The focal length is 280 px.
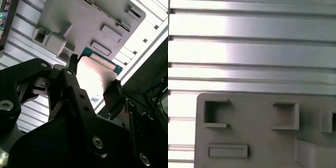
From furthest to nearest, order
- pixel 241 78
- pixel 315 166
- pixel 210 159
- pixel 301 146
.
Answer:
pixel 241 78, pixel 210 159, pixel 301 146, pixel 315 166

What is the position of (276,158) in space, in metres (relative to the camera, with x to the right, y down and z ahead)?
(0.035, 0.106, 0.382)

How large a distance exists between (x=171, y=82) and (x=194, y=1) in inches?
4.91

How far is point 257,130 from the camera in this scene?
15.25 inches

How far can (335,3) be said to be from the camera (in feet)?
1.38

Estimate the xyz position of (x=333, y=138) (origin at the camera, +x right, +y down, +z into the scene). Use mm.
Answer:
(117, 78, 387)

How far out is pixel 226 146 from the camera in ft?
1.23

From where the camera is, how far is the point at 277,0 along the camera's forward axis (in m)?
0.42

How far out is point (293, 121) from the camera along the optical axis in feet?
1.20

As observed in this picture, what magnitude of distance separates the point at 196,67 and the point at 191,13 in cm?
8.1

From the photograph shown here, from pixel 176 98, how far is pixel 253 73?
118mm

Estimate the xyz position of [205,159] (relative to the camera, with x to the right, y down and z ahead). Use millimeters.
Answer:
(-65, 106, 380)

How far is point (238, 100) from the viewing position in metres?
0.39

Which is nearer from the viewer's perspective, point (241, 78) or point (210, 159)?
point (210, 159)

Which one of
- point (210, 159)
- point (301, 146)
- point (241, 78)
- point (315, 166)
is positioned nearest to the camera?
point (315, 166)

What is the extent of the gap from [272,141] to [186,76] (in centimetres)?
15.7

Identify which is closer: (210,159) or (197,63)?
(210,159)

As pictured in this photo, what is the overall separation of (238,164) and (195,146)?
66 millimetres

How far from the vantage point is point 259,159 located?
38.1 centimetres

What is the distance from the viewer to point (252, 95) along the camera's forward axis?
0.40m

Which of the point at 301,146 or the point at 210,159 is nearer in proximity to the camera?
the point at 301,146

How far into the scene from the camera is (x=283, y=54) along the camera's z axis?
41.0 centimetres

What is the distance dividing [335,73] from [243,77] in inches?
5.33
